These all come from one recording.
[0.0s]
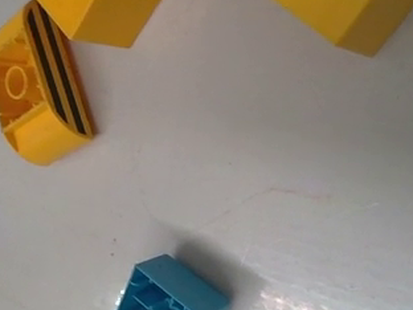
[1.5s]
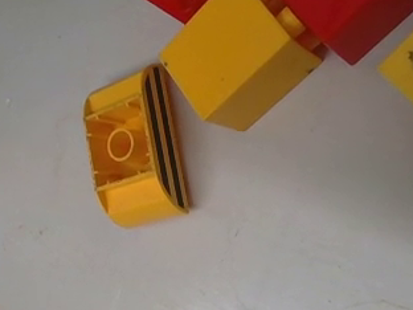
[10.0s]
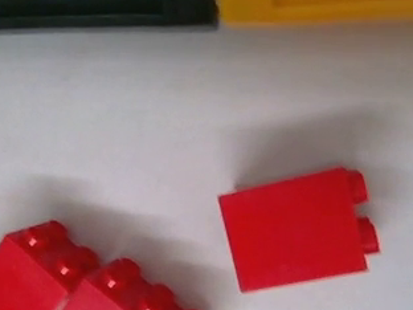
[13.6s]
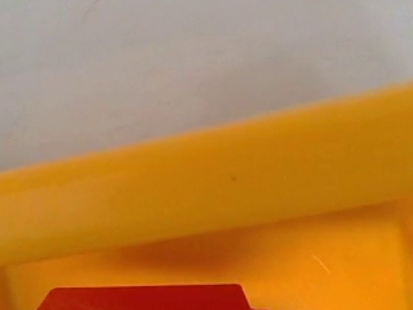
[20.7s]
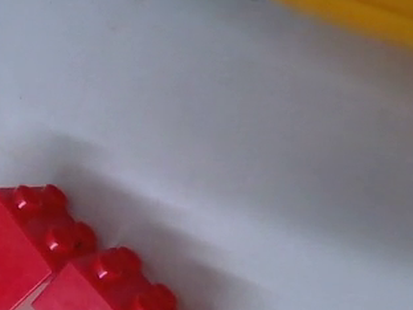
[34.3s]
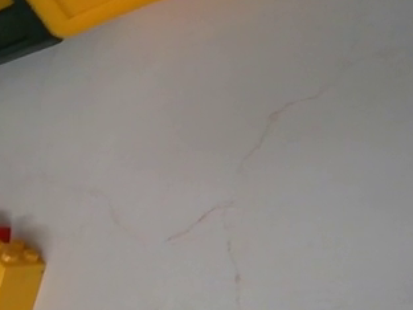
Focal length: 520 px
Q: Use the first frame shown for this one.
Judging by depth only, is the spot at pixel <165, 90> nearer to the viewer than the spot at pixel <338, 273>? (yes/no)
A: no
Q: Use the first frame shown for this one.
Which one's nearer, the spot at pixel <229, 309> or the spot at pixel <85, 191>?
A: the spot at pixel <229, 309>
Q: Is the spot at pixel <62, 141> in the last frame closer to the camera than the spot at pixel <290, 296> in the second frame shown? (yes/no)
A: no
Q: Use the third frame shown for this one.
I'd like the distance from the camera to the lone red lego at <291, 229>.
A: ~15.8 centimeters
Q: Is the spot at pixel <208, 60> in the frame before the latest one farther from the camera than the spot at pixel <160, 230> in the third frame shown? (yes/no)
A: no
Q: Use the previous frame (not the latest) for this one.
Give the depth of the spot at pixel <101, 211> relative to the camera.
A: ~17.1 centimeters
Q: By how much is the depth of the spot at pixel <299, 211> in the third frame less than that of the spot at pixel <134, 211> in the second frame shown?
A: 4.9 centimeters
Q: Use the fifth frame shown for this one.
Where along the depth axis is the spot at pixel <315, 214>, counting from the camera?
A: ~15.5 centimeters
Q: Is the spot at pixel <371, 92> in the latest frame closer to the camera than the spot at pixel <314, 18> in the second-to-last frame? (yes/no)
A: no
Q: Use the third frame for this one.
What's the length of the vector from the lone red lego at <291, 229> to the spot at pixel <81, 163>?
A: ~9.1 centimeters
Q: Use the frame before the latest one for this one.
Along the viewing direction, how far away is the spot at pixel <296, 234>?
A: ~15.6 centimeters
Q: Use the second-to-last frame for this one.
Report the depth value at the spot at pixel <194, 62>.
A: ~16.6 centimeters
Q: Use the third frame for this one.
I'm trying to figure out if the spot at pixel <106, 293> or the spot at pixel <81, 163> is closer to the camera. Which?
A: the spot at pixel <106, 293>
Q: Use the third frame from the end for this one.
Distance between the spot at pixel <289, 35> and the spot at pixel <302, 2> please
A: ~0.7 centimeters
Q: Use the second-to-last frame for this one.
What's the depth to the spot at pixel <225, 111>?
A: ~16.3 centimeters
